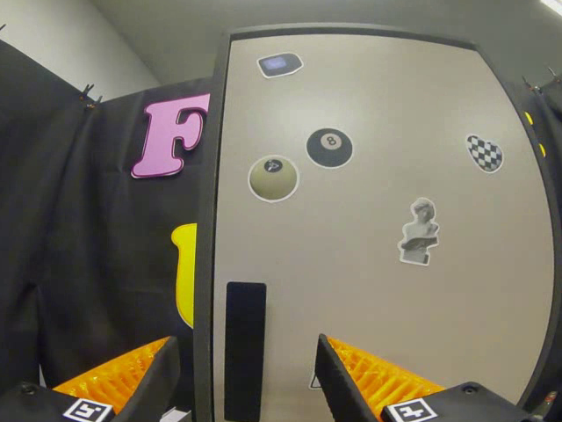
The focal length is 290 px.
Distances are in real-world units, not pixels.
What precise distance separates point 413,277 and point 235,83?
26.5 cm

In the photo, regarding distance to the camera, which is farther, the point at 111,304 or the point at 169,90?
the point at 169,90

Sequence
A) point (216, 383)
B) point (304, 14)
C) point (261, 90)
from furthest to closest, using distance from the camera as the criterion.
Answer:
1. point (304, 14)
2. point (261, 90)
3. point (216, 383)

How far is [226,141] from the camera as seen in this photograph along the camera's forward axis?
0.248 meters

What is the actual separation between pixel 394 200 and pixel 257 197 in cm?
11.3

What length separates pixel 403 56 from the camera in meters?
0.266

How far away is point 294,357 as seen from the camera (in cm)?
19.6

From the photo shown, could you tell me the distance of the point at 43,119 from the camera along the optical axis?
2.382ft

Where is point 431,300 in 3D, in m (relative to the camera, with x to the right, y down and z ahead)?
(0.124, 0.080, 0.201)

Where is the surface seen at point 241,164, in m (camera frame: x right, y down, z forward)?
(-0.033, -0.045, 0.241)

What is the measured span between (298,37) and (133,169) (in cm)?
72.0

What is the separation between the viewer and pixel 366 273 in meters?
0.211

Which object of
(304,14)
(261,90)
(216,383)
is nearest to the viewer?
(216,383)

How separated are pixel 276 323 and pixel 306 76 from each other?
0.862ft

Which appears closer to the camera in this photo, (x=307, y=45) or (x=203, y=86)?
(x=307, y=45)

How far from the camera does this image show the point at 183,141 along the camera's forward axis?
2.570 feet

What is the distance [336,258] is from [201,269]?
0.349 ft

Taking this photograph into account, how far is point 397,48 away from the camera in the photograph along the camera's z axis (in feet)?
0.888

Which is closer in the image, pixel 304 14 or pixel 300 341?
pixel 300 341

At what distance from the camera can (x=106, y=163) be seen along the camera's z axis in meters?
0.845

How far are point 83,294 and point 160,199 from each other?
1.359 feet

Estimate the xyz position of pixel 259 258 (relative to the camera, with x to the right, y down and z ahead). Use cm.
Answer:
(-1.6, 4.1, 21.8)

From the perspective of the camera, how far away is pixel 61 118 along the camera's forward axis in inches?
32.27
